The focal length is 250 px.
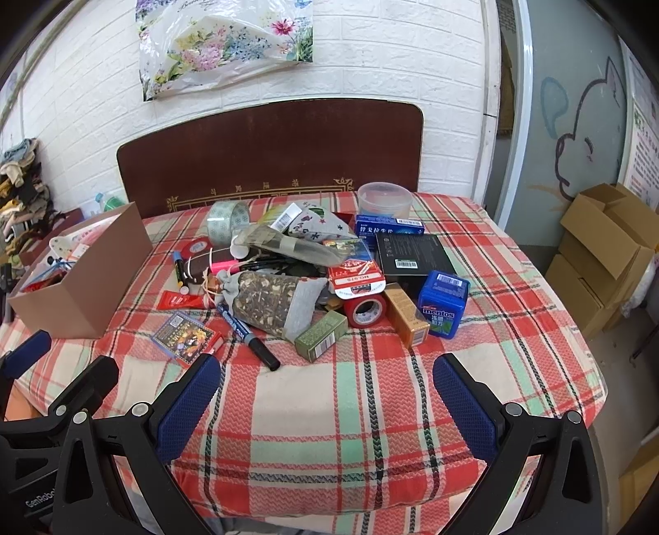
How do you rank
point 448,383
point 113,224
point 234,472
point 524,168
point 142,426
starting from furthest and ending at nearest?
point 524,168
point 113,224
point 234,472
point 448,383
point 142,426

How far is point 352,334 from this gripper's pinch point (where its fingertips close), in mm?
159

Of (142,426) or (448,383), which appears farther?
(448,383)

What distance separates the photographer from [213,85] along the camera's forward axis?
1.376 ft

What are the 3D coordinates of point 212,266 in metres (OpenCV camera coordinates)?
(-0.166, -0.022, 0.339)

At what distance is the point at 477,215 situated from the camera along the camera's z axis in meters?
0.50

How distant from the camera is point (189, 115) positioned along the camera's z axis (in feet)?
1.56

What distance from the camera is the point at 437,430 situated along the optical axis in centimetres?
18.3

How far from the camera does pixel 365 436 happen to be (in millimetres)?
187

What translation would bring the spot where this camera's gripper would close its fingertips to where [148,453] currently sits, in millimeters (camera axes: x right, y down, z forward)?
(-48, 8, -87)

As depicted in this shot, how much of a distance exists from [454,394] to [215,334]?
0.848ft

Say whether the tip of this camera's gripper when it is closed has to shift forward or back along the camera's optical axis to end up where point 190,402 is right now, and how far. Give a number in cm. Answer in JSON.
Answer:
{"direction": "back", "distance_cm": 5.5}

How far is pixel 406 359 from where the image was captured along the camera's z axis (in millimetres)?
250

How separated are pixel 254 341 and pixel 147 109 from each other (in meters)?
0.69

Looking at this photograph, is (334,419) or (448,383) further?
(334,419)

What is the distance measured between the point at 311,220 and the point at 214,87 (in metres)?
0.45

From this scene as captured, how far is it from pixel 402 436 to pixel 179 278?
0.37 meters

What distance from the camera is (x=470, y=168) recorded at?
602 mm

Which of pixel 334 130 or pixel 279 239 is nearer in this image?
pixel 279 239

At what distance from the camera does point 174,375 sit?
9.39 inches

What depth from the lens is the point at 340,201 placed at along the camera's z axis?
1.781 feet

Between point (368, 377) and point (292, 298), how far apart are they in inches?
4.53

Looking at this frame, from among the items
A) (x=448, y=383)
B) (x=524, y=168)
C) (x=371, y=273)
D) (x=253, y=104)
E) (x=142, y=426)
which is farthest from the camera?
(x=524, y=168)

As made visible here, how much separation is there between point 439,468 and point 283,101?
67.7 cm

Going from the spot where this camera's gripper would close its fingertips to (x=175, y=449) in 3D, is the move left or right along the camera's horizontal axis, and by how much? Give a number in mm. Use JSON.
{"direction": "left", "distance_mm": 51}

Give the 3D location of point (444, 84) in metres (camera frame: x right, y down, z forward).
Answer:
(0.297, -0.505, 0.450)

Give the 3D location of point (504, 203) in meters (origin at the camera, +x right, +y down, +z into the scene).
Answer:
(0.555, -0.247, 0.630)
